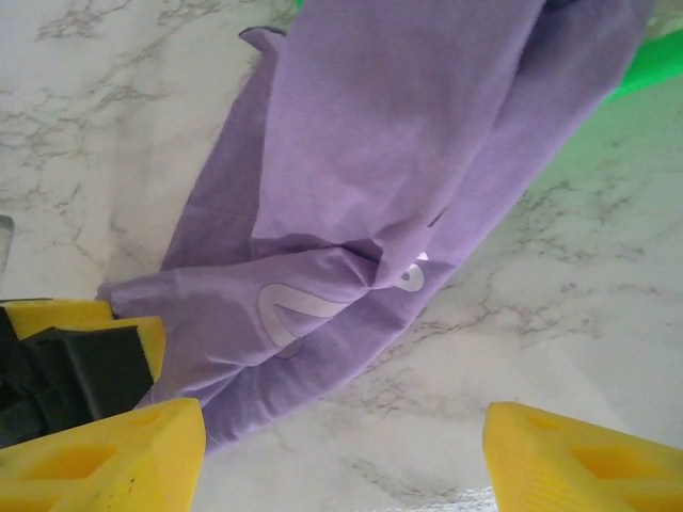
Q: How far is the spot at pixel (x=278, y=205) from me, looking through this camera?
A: Maybe 225 mm.
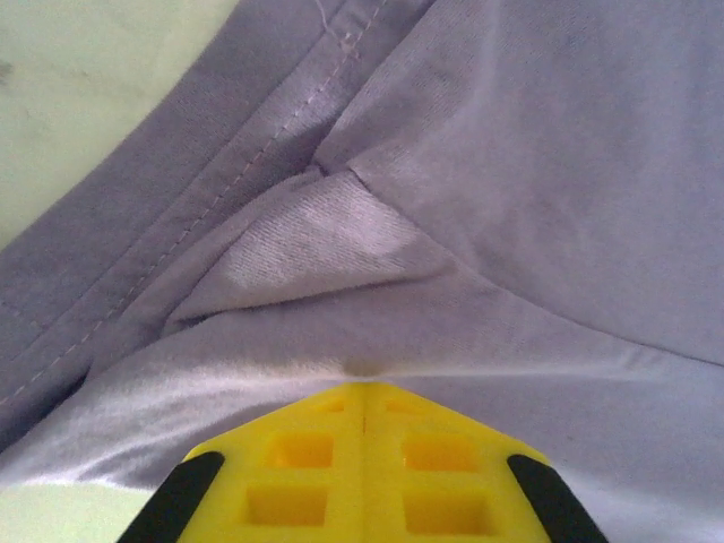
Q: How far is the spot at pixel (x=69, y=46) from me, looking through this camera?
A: Maybe 76 mm.
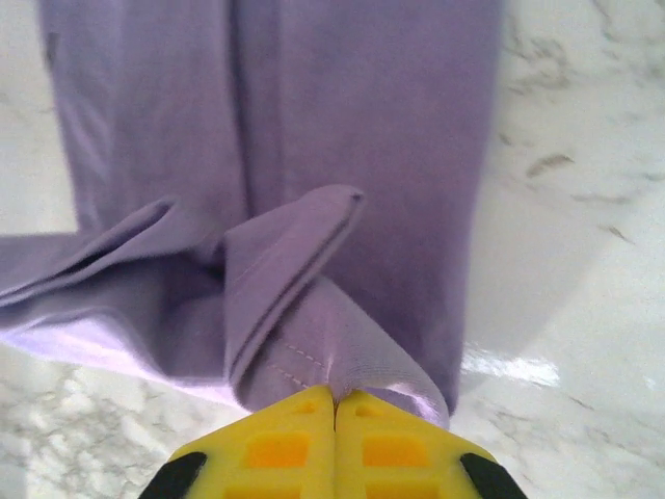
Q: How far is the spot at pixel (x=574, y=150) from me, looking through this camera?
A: Maybe 139 mm.
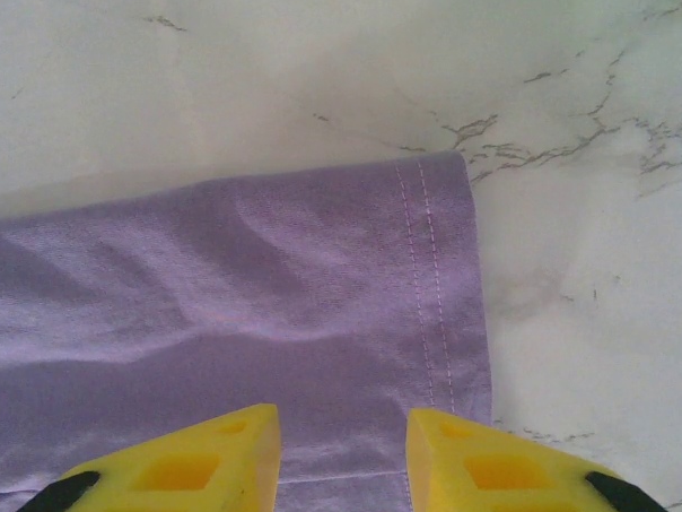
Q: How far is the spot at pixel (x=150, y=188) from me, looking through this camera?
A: Maybe 137 mm.
